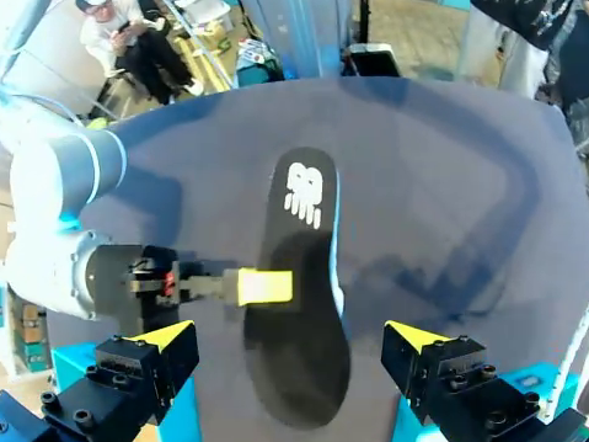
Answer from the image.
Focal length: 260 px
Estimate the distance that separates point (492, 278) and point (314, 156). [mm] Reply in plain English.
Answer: That's roughly 420 millimeters.
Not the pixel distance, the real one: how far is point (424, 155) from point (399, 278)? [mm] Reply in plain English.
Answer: Approximately 239 millimeters.
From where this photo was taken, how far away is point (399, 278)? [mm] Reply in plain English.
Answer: The camera is 415 millimeters from point (399, 278).
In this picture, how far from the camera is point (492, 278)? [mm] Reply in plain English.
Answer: Somewhere near 379 millimeters.
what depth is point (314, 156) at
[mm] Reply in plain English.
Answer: That's 234 millimeters.
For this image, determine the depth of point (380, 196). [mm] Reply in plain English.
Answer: Maybe 448 millimeters.
